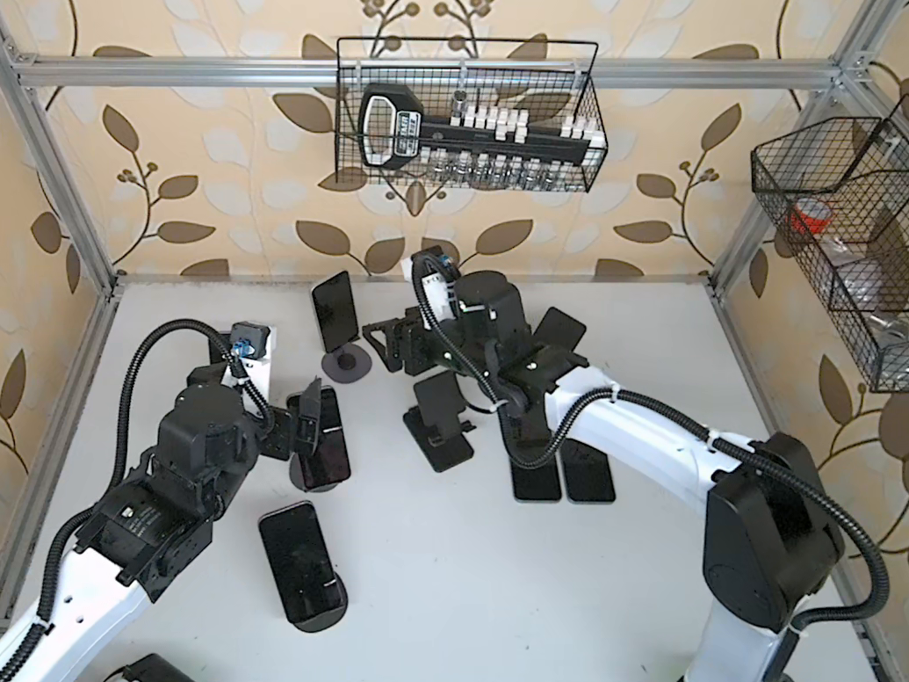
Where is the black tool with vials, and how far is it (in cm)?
(480, 142), 85.6 cm
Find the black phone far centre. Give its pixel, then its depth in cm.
(333, 287), 97.6 cm
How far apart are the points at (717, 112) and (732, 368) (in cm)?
42.1
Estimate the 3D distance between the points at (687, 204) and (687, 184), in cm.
4.7
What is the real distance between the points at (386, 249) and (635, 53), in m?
0.52
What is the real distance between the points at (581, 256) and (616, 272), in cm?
9.1
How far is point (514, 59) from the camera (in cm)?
93.5
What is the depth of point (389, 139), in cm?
87.6
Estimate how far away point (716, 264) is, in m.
1.24
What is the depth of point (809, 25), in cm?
89.9
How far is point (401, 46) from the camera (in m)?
0.93
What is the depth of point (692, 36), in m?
0.91
